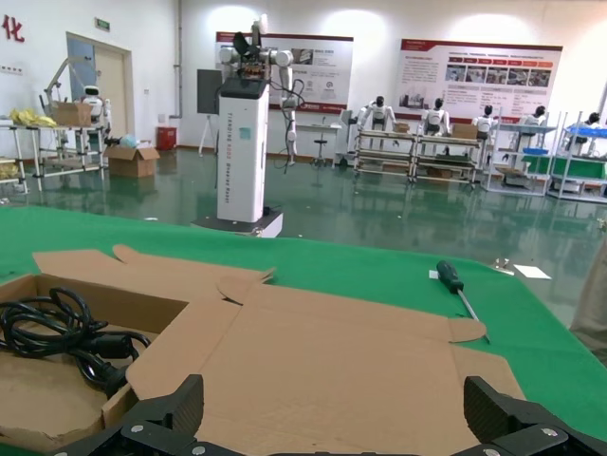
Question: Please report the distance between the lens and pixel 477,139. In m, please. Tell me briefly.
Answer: I'd estimate 5.71 m.

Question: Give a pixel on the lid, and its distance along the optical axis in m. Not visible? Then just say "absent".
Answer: 351,352, 0.41 m

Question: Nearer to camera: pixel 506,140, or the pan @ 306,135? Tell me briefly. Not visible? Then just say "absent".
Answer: absent

